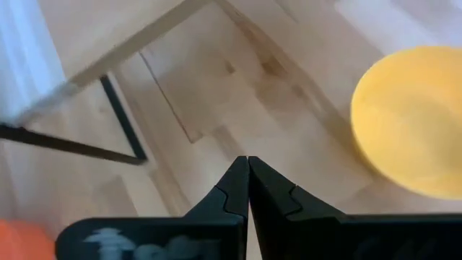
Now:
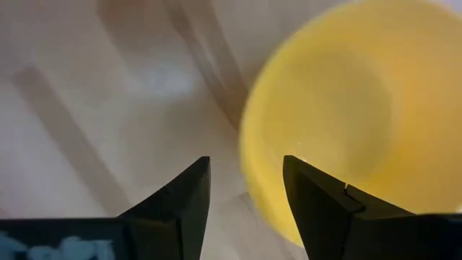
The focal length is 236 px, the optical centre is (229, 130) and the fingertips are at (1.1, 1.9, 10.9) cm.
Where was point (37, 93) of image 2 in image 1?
[225, 138]
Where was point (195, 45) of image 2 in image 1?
[308, 101]
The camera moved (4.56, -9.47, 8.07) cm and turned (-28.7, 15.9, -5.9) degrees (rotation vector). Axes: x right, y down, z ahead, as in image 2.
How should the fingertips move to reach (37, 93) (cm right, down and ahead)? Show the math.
Match in image 1: (225, 138)
Lens distortion: small
Without the rotation = (225, 138) rotated by (28.7, -15.9, 5.9) degrees = (157, 3)
Shift in x = 157 - 37 = 120 px
Pixels from centre = 157 - 229 = -72 px
Depth = (focal length * move right - pixels from centre * move ahead) / shift = (236 * 4.56 - (-72) * 8.07) / 120 = (1076.16 - (-581.04)) / 120 = 1657.2 / 120 = 13.8 cm
Right of the camera ~ -11.4 cm
Down from the camera ~ -2.2 cm
Offset = (right, down, depth) - fingertips = (-11.4, -2.2, 13.8) - (1.1, 1.9, 10.9) = (-12.5, -4.1, 2.9) cm
Would the fingertips close on that exact spot? no
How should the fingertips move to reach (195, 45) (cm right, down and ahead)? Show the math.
Match in image 1: (308, 101)
Lens distortion: small
Without the rotation = (308, 101) rotated by (28.7, -15.9, 5.9) degrees = (257, -27)
Shift in y = -27 - 45 = -72 px
Pixels from centre = -27 - 130 = -157 px
Depth = (focal length * move down - pixels from centre * move ahead) / shift = (236 * (-9.47) - (-157) * 8.07) / (-72) = (-2234.92 - (-1266.99)) / (-72) = -967.93 / (-72) = 13.4 cm
Right of the camera = (x - centre x) * depth / focal length = (195 - 229) * 13.4 / 236 = -1.9 cm
Down from the camera = (y - centre y) * depth / focal length = (45 - 130) * 13.4 / 236 = -4.8 cm
Offset = (right, down, depth) - fingertips = (-1.9, -4.8, 13.4) - (1.1, 1.9, 10.9) = (-3.0, -6.7, 2.5) cm
Would the fingertips close on that exact spot? no
